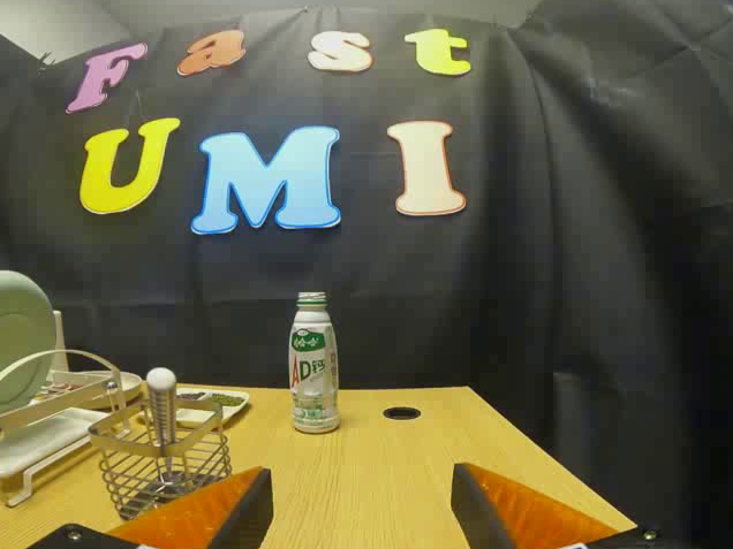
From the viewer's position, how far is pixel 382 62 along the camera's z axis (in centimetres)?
92.3

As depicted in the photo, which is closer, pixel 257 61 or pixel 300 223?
pixel 300 223

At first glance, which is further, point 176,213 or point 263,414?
point 176,213

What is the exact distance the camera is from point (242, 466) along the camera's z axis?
317 millimetres

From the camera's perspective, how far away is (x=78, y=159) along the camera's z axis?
0.813 metres

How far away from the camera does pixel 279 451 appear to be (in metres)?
0.365

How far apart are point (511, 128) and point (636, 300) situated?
586 mm

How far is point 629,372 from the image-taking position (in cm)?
57.0

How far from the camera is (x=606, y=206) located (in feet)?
2.227

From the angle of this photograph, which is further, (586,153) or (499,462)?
(586,153)

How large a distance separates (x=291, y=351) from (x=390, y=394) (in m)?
0.268

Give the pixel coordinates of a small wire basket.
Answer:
(164, 471)

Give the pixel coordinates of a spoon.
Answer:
[159, 402]

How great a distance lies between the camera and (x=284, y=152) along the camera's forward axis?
855 mm

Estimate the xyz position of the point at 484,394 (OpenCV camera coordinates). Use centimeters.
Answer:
(27.0, 30.6, 78.6)

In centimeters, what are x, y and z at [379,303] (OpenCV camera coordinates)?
(2.8, 7.0, 80.4)

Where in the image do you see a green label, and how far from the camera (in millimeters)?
[314, 367], 436 millimeters

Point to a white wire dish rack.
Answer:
[2, 436]

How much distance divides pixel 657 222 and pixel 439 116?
0.597 meters

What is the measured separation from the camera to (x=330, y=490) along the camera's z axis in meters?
0.272

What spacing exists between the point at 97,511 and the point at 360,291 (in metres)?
0.680

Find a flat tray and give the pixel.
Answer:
(216,402)
